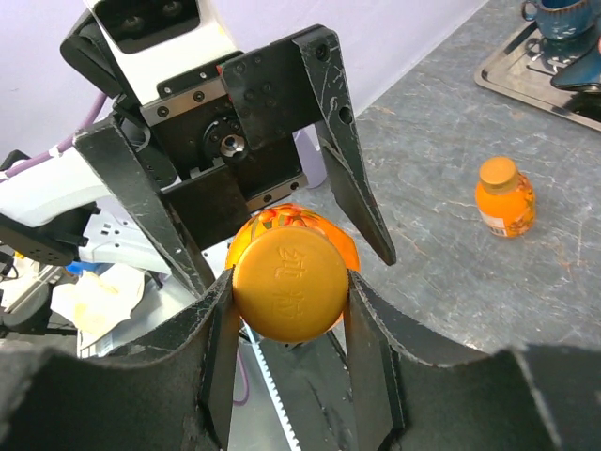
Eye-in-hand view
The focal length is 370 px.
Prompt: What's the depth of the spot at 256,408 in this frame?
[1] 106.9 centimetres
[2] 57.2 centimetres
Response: 2

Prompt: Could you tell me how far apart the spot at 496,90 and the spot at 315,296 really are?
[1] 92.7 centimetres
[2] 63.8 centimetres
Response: 2

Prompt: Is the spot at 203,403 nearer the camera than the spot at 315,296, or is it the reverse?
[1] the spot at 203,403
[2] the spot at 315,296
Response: 1

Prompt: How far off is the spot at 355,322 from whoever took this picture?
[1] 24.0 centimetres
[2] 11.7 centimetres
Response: 2

